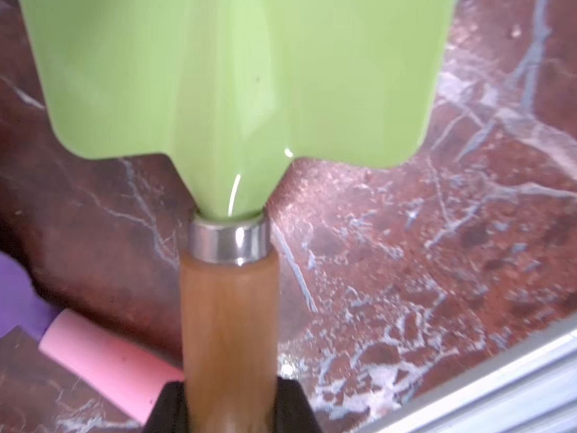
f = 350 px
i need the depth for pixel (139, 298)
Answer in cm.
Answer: Roughly 14.0 cm.
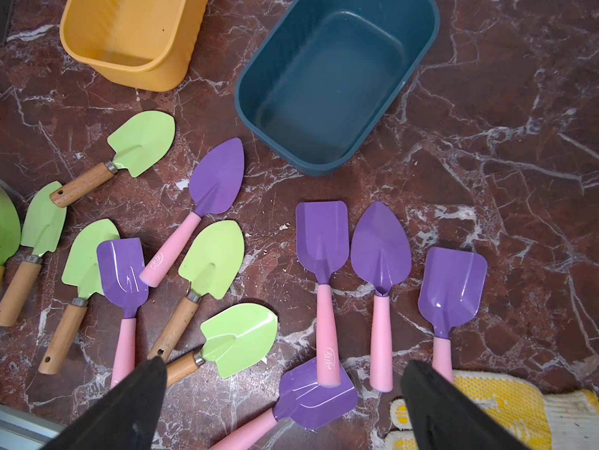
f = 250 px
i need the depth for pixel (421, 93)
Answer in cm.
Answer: Roughly 36.5 cm.
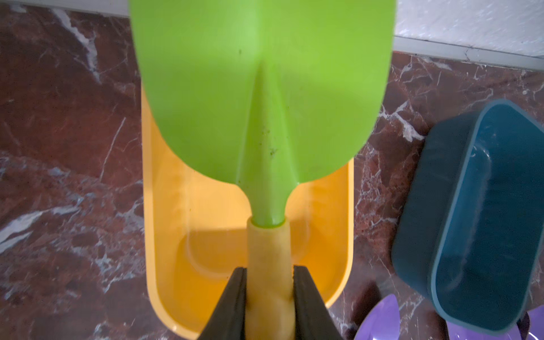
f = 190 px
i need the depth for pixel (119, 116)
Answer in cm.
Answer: Roughly 18.2 cm.
